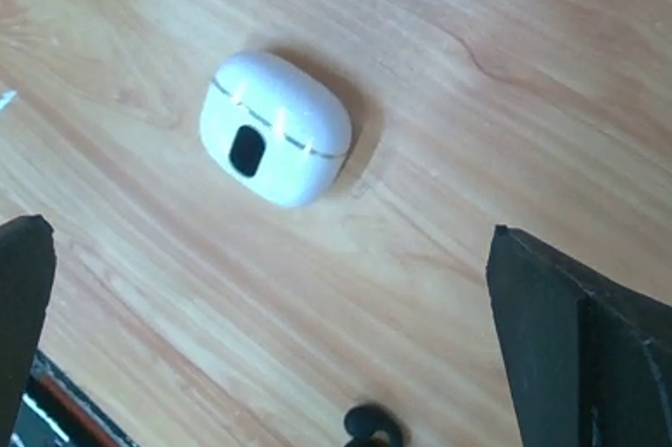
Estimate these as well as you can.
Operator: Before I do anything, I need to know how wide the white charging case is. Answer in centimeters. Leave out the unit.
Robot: 5.2
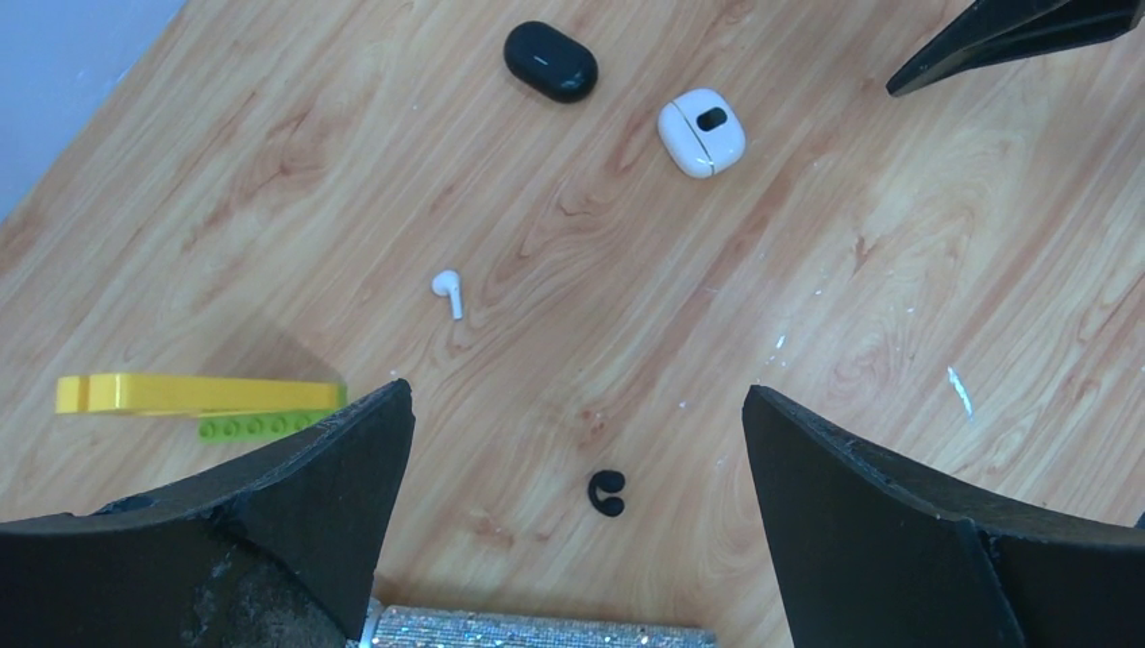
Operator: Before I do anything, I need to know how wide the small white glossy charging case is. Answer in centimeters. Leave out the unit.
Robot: 4.5
